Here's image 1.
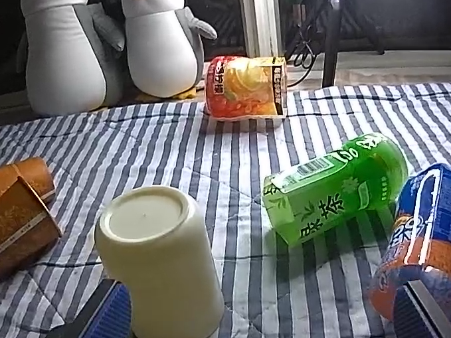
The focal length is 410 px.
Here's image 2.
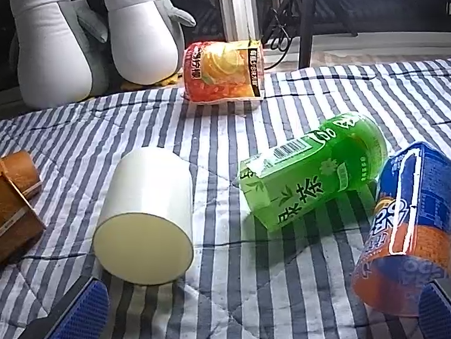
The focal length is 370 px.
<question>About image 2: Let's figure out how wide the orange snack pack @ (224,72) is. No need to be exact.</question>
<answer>4 in.</answer>
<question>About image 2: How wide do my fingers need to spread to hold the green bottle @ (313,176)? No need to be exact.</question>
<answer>2 in.</answer>
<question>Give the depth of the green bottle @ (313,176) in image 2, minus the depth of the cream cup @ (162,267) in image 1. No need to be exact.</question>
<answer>2 in.</answer>
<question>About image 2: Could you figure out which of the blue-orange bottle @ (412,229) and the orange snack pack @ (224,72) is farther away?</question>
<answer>The orange snack pack.</answer>
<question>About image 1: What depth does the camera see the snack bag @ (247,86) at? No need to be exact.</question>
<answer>19 in.</answer>
